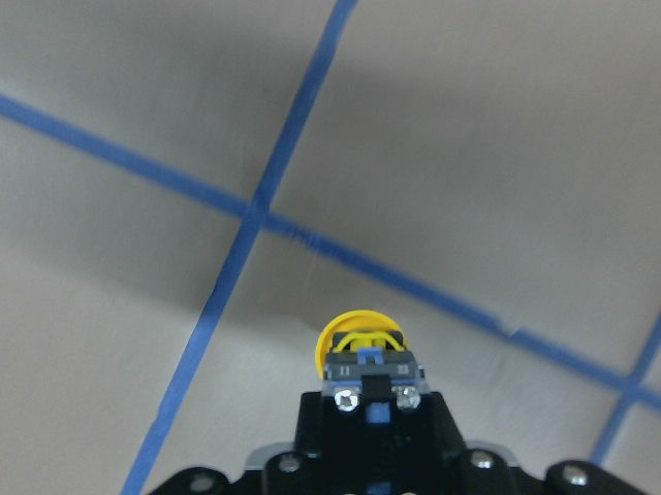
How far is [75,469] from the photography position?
10.15 inches

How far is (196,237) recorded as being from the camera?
25.6 centimetres

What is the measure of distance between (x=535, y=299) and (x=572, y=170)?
0.076m

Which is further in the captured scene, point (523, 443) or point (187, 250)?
point (523, 443)

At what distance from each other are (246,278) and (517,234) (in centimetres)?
15.3

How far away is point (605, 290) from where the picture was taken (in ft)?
0.903

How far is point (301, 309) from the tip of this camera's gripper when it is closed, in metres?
0.109

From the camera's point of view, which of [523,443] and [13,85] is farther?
[523,443]

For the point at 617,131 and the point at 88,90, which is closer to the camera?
the point at 88,90

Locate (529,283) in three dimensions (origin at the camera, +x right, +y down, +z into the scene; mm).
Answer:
(111, 19, 272)

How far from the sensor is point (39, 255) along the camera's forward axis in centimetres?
25.1

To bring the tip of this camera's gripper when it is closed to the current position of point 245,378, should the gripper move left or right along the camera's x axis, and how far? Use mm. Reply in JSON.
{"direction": "left", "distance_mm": 61}

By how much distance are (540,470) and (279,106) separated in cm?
25.5

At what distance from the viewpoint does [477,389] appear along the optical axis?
0.273 m

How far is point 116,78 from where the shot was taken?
24.9 centimetres

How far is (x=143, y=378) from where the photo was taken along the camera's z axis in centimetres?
25.8

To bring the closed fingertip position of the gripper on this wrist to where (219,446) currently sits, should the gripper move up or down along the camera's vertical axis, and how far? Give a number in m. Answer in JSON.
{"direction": "down", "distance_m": 0.051}

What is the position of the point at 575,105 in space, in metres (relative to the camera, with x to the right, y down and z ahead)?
(0.136, -0.081, 0.268)

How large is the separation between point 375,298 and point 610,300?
0.137 m

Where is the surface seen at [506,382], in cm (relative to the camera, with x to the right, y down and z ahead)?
(9.9, 7.6, 27.4)

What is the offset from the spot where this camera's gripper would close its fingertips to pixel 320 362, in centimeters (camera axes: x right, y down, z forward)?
(-1.8, -1.1, 3.6)

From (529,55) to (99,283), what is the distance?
0.865 feet

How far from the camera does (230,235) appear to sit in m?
0.258

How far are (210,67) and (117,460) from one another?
8.55 inches

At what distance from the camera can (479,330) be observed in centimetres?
27.1
